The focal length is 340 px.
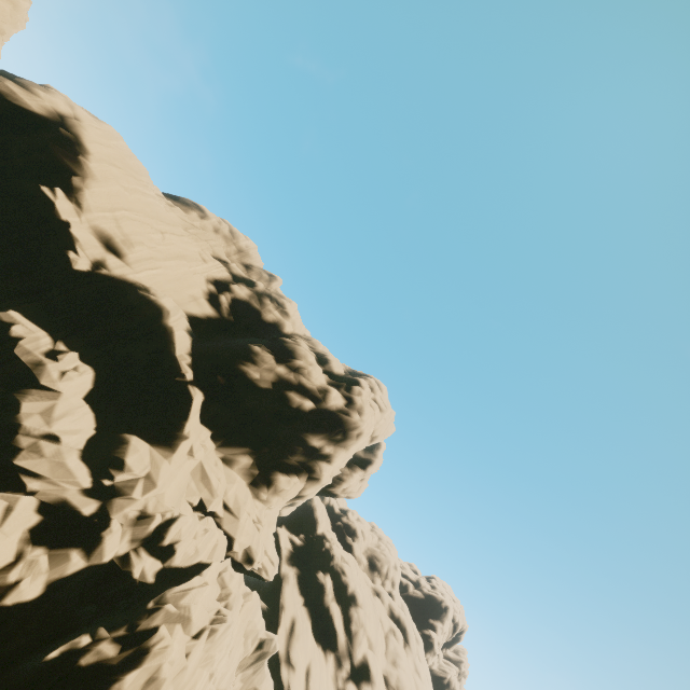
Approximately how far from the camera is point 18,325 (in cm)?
1639

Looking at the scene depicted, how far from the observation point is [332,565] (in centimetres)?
4006

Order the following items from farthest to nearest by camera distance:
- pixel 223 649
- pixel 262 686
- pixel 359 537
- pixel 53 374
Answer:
pixel 359 537 → pixel 262 686 → pixel 53 374 → pixel 223 649

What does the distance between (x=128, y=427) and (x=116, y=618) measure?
805 centimetres

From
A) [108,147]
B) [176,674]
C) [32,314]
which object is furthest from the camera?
[108,147]

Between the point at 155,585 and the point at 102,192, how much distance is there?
73.4ft

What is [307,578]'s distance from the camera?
37625 millimetres

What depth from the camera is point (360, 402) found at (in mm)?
28328

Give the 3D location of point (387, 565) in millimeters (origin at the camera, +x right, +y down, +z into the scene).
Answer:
(6037, 31254, 48906)

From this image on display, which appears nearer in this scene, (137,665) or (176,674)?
(137,665)

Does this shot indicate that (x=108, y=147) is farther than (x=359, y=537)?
No

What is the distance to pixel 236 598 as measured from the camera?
16.0 meters

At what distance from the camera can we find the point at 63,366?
16.7 metres

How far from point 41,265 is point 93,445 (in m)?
11.1

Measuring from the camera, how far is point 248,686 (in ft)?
64.6

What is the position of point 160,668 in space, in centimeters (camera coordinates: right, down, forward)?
(-650, 1139, 1213)

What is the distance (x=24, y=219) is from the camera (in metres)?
19.4

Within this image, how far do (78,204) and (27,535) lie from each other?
59.6 feet

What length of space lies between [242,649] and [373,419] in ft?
55.6

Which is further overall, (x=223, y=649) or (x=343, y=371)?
(x=343, y=371)

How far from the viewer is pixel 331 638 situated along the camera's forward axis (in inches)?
1288

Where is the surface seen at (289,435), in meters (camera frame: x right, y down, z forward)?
(-3.91, 6.33, 24.27)

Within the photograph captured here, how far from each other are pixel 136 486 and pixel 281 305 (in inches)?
882
